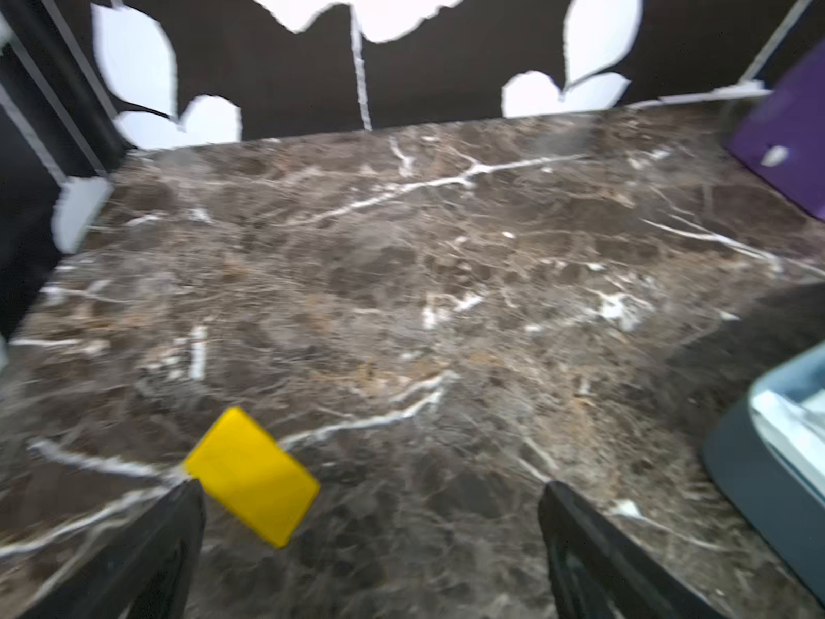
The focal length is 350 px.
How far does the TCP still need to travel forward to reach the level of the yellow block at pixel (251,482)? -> about 3.9 centimeters
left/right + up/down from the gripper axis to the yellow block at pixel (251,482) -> 4.8 centimeters left, 4.6 centimeters down
